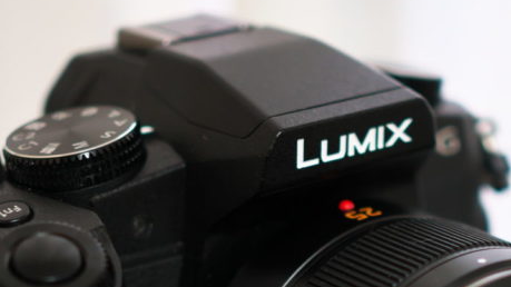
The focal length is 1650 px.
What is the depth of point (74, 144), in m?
0.273
